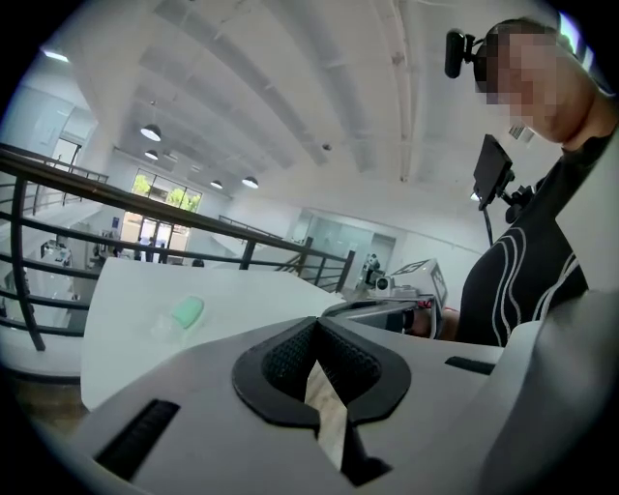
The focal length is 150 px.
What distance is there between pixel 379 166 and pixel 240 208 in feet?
18.809

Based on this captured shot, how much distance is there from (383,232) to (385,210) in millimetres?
1721

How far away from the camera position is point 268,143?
12.699 feet

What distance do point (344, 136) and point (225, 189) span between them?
578.3cm

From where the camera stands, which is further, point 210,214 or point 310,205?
point 210,214

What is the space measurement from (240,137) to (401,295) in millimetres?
5376

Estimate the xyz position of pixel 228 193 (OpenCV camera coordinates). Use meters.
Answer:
(-3.968, -2.536, 6.201)

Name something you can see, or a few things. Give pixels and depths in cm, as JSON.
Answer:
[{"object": "table", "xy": [250, 300], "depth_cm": 57.7}, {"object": "soap", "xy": [188, 311], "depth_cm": 28.7}]

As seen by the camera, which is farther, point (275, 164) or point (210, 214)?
point (210, 214)

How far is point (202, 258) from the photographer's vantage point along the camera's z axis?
2.494 feet

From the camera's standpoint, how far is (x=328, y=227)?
6010 millimetres

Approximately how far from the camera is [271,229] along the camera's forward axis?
518.6 centimetres

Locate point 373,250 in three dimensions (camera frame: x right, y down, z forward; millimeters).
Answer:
(2431, 154, 5529)

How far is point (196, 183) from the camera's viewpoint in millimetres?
4933

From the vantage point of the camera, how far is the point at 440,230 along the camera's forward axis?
2.730 meters

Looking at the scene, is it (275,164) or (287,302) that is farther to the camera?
(275,164)

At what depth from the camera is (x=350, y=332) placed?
8.5cm

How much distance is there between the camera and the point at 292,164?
4.996 m
